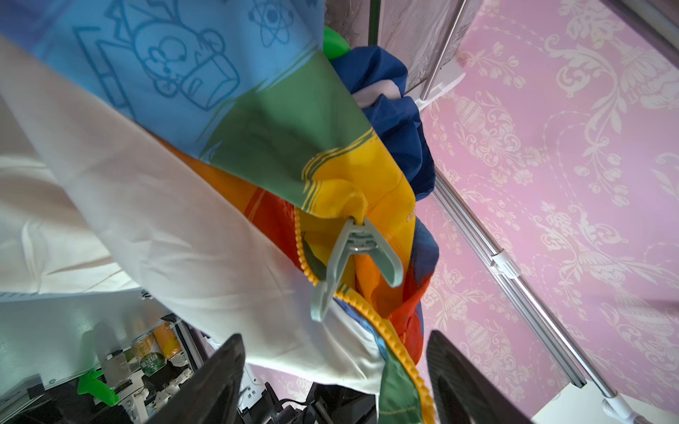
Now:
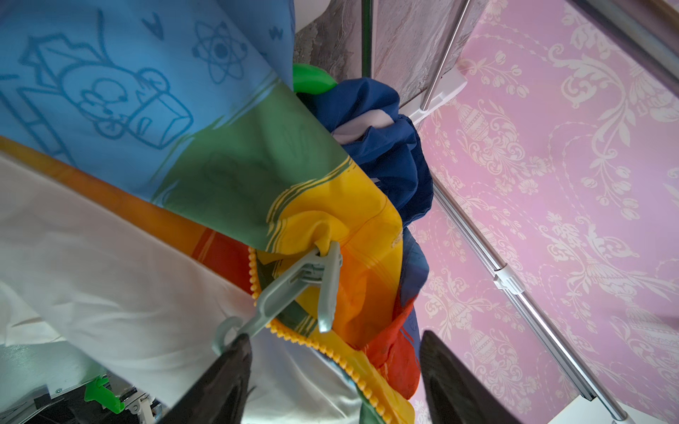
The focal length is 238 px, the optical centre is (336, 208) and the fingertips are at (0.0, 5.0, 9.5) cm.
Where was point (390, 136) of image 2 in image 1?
[399, 108]
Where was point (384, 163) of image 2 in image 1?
[392, 138]
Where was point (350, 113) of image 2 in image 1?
[364, 80]
